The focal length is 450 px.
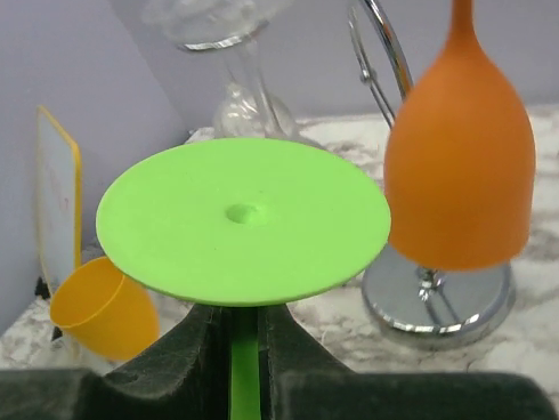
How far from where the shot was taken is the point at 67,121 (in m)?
0.827

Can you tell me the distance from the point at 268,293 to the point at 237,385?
36mm

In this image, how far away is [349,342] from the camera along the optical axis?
45.1 cm

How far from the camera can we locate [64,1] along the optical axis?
809 mm

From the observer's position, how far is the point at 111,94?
0.897 m

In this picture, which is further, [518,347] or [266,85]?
[266,85]

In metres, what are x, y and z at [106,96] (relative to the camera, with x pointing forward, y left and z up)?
(0.888, 0.344, 0.225)

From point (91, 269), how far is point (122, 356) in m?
0.091

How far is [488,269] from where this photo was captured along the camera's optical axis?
427mm

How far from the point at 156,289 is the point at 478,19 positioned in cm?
62.6

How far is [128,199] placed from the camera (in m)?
0.111

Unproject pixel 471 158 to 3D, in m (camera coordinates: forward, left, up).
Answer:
(0.214, -0.090, 0.024)

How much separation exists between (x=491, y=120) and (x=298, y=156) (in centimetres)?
12.0

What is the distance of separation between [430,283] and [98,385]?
43.9cm

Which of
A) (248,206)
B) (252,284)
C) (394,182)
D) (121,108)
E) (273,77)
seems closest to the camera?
(252,284)

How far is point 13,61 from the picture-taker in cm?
74.4

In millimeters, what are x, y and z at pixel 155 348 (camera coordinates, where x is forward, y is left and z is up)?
(88, 25, -28)

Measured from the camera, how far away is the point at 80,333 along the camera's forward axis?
377 mm

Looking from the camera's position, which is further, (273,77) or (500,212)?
(273,77)

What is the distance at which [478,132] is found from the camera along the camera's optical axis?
0.692 feet

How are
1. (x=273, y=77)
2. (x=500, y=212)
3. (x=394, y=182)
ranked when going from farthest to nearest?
(x=273, y=77), (x=394, y=182), (x=500, y=212)

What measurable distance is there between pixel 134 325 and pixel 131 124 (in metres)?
0.630

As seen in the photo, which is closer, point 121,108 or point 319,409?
point 319,409
